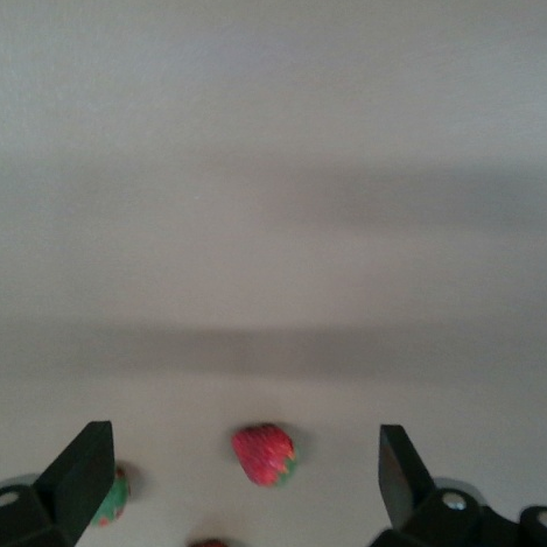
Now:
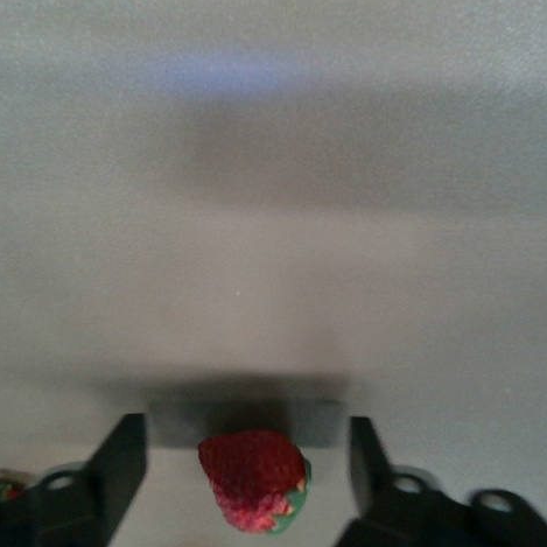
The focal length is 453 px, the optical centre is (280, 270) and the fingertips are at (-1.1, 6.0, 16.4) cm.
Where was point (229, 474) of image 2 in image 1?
[250, 451]
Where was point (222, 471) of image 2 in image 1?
[246, 450]
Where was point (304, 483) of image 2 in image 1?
[295, 455]
